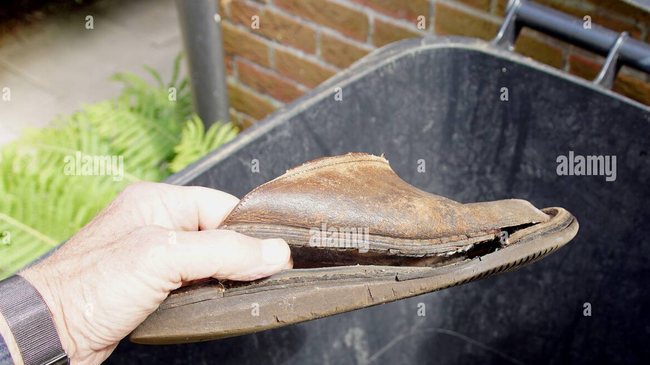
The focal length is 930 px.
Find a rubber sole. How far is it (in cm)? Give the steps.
Position in the image: (334, 290)
Endpoints: (130, 337), (576, 233)
Size in the image = sqrt((576 - 130)**2 + (337 - 233)**2) = 458 px
True size ~ 27.8 cm
Distance = focal length * true size / size in the image = 930 * 27.8 / 458 = 56.4 cm
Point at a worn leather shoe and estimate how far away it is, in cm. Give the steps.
Position in the image: (356, 250)
Endpoints: (130, 336), (565, 210)
Size in the image = sqrt((565 - 130)**2 + (336 - 210)**2) = 453 px
True size ~ 27.7 cm
Distance = focal length * true size / size in the image = 930 * 27.7 / 453 = 56.9 cm
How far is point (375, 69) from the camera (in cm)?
75.0
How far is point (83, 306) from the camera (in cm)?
55.9
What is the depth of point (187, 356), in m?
0.693
